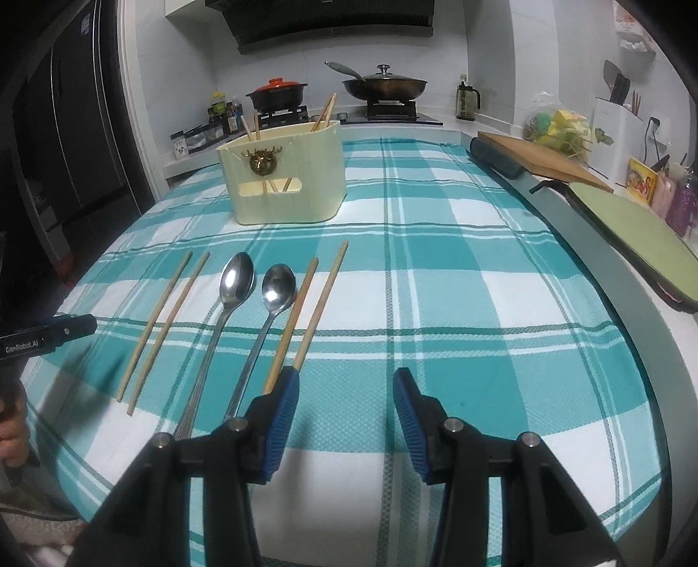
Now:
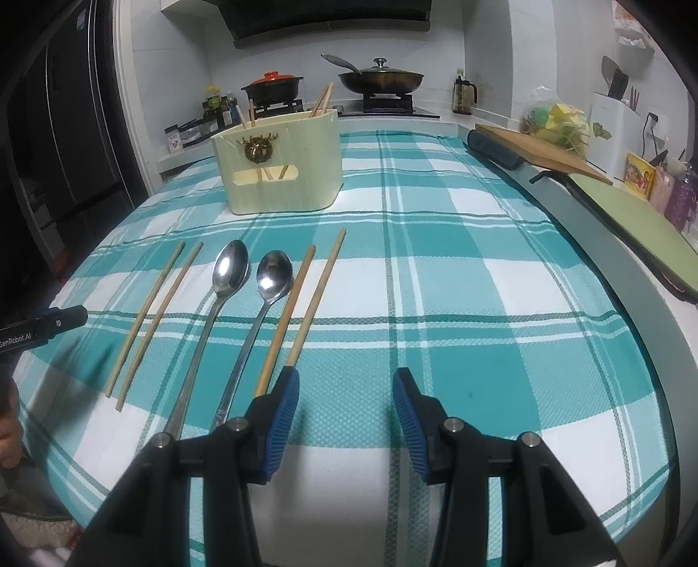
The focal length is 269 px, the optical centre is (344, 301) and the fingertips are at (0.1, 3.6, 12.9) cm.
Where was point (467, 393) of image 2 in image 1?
[459, 403]
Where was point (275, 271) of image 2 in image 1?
[280, 284]
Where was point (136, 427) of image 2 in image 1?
[147, 431]
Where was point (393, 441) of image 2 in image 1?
[388, 446]
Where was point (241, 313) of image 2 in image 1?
[247, 324]
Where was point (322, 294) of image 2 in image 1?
[324, 306]
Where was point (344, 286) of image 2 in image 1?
[346, 298]
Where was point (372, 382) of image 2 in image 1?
[369, 391]
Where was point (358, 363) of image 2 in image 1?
[357, 373]
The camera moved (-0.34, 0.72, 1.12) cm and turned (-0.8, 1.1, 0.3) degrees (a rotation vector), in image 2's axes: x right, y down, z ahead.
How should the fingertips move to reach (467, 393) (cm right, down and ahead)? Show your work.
Same point in image 1: (459, 403)
Lens distortion: significant, but it mostly cancels in the depth
With the camera's turn undone = (459, 403) rotated by (0.8, -1.1, -0.3) degrees = (453, 397)
Parallax in x = 453 − 467 = -14 px
Pixels from centre = 453 − 344 = 109 px
Depth = (focal length × move right − pixels from centre × move ahead) ÷ parallax = (269 × (-0.34) − 109 × 1.12) ÷ (-14) = (-91.46 − 122.08) ÷ (-14) = -213.54 ÷ (-14) = 15.3 cm
Right of the camera ≈ 7.9 cm
Down from the camera ≈ 5.9 cm
From the fingertips = (right, down, depth) − fingertips = (7.9, 5.9, 15.3) − (0.1, 3.6, 12.9) = (7.8, 2.3, 2.4) cm
Is that point where the fingertips would close? no
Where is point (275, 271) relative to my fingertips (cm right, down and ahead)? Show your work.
Same point in image 1: (280, 284)
Lens distortion: small
With the camera's turn undone = (280, 284) rotated by (0.8, -1.1, -0.3) degrees = (274, 280)
Parallax in y = 280 − 271 = 9 px, too small to triangulate
Depth by eye ≈ 22.4 cm
Right of the camera ≈ -5.9 cm
Down from the camera ≈ -2.6 cm
From the fingertips = (right, down, depth) − fingertips = (-5.9, -2.6, 22.4) − (0.1, 3.6, 12.9) = (-6.0, -6.2, 9.5) cm
Is that point where the fingertips would close? no
